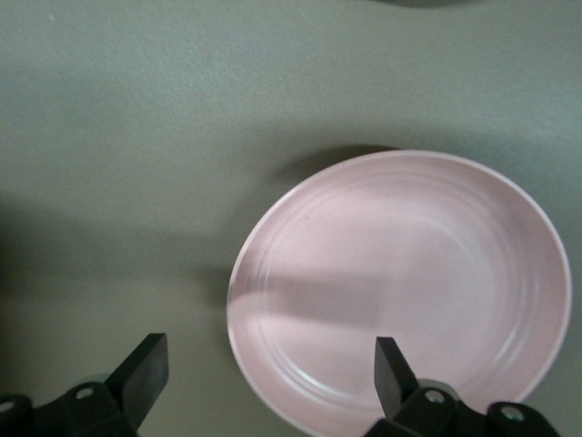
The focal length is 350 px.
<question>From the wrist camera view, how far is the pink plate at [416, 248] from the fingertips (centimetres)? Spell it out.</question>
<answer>Eleven centimetres</answer>
